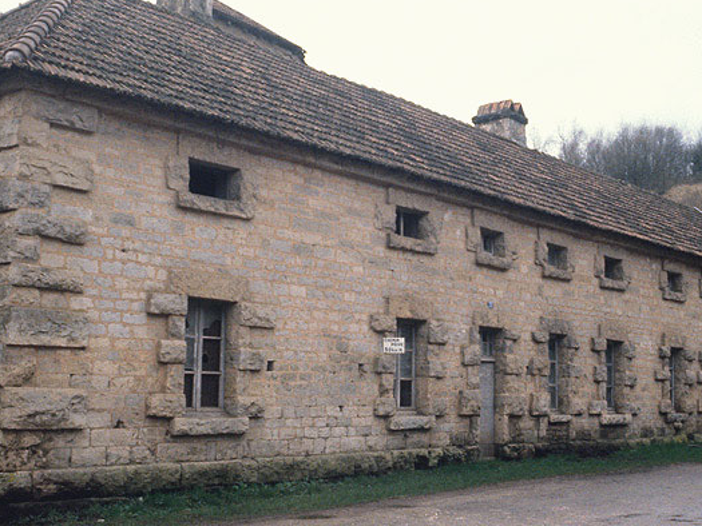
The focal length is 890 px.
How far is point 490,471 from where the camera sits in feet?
48.5

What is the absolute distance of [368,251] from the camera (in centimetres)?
1439

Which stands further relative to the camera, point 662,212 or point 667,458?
point 662,212

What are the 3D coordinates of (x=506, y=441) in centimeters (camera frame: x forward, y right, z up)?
(1688, 292, -336)

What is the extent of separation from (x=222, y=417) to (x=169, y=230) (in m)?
2.59

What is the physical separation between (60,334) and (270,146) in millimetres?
4209

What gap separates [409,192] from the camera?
50.3 feet

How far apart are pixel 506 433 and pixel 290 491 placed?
6043 mm

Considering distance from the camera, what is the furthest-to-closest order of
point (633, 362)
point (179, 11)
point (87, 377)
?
1. point (633, 362)
2. point (179, 11)
3. point (87, 377)

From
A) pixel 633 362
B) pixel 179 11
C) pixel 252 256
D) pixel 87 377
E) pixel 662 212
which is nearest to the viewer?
pixel 87 377

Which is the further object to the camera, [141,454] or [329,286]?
[329,286]

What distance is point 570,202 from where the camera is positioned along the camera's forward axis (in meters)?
19.9

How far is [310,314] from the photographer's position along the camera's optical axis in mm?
13287

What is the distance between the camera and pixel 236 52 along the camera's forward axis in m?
14.9

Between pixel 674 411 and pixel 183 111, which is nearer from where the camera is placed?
pixel 183 111

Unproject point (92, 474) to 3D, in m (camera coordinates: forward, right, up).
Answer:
(10.28, -2.97, -2.44)

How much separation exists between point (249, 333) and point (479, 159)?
7930mm

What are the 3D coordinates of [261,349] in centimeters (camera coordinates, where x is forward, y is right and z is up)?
(1244, -125, -120)

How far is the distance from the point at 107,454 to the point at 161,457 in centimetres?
76

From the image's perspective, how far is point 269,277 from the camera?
12763 millimetres

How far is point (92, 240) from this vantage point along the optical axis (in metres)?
10.7

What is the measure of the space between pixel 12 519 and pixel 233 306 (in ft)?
13.2

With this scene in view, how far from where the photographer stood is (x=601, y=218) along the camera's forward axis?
66.5ft
